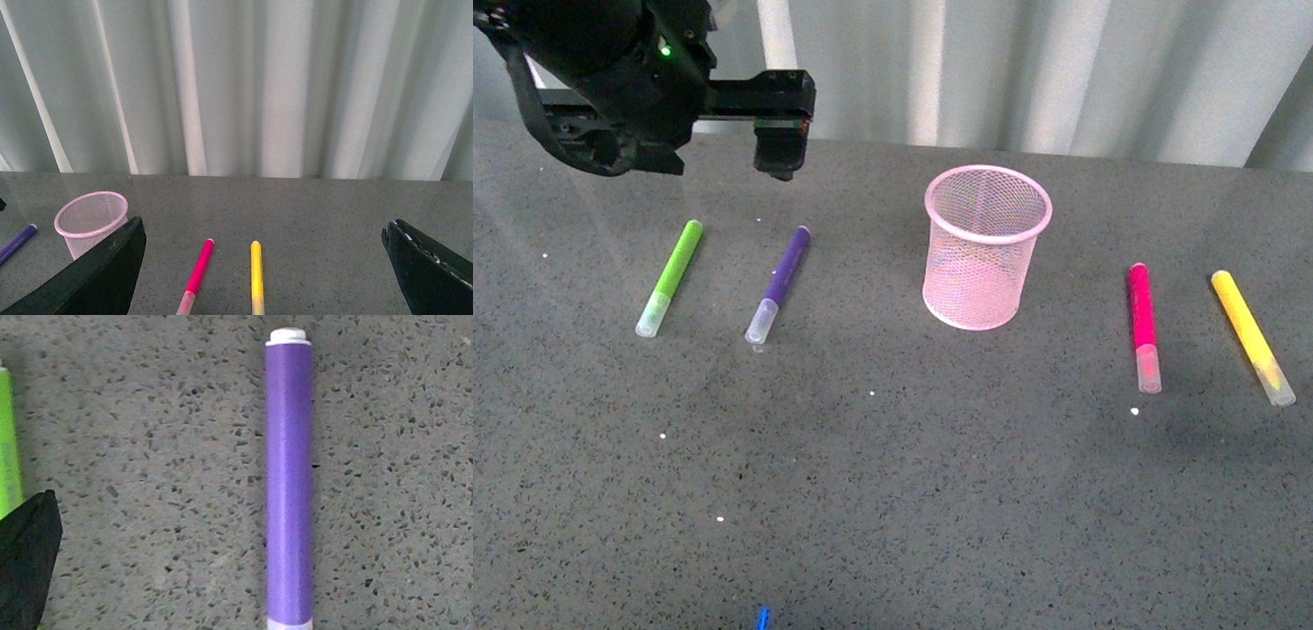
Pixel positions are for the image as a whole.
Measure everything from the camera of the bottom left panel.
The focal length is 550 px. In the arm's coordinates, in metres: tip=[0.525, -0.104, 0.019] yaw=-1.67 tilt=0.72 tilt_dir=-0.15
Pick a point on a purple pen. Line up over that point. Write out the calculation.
Purple pen: at (291, 501)
Spot straight below the gripper: (233, 511)
Error right in the image ≈ 0.019 m
Error up in the image ≈ 0.004 m
Image right, in the arm's axes = (cos(yaw), sin(yaw)) = (cos(-1.67), sin(-1.67)) = (-0.099, -0.995)
Image up, in the arm's axes = (-sin(yaw), cos(yaw)) = (0.995, -0.099)
Move = error right × image right + error up × image up = 0.019 × (-0.099, -0.995) + 0.004 × (0.995, -0.099) = (0.002, -0.019) m
Target = tip + move = (0.525, -0.104) + (0.002, -0.019) = (0.527, -0.123) m
Distance to move = √(0.002² + (-0.019)²) = 0.019 m
Lined up before moving (within 0.02 m)? 0.019 < 0.02, so yes
